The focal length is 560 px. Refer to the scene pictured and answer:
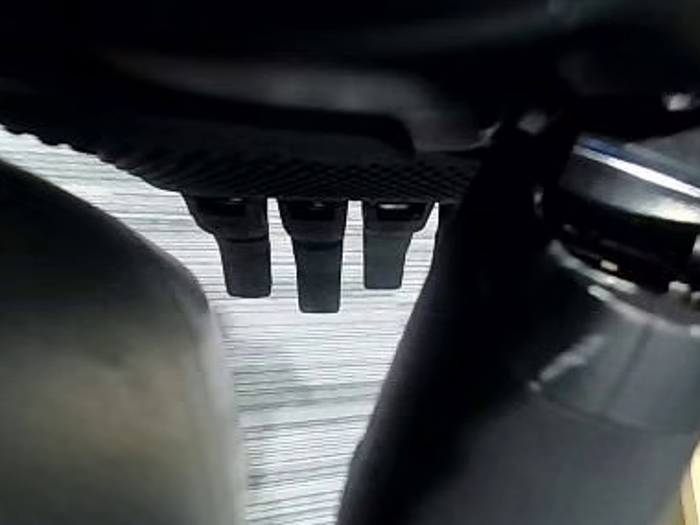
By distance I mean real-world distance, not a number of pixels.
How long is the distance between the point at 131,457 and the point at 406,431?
4.2 cm

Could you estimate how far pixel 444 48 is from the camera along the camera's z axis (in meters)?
0.05

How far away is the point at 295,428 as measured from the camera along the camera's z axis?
594 millimetres

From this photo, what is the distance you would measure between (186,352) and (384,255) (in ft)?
0.21

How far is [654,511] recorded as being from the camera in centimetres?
5.7

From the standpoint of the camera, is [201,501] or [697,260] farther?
[201,501]

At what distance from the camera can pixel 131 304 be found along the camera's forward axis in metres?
0.09

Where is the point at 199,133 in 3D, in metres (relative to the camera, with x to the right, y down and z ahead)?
(-0.016, -0.014, 0.064)

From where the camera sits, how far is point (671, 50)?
5.1 cm

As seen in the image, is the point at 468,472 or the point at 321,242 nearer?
the point at 468,472

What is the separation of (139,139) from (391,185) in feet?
0.10

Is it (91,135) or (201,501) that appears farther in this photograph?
(201,501)

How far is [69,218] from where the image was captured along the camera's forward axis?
9.1cm

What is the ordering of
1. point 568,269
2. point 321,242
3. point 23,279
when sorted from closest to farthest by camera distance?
point 568,269
point 23,279
point 321,242

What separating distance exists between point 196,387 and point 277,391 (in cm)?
51.8

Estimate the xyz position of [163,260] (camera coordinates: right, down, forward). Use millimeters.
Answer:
(-33, 0, 101)

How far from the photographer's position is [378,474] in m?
0.07

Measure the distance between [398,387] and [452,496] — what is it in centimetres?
1.4

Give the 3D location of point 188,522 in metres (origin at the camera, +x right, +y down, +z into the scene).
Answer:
(-0.025, 0.040, 0.085)

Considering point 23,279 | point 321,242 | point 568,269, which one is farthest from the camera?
point 321,242

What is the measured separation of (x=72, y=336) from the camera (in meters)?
0.08

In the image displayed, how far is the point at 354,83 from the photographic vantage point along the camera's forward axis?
55 mm
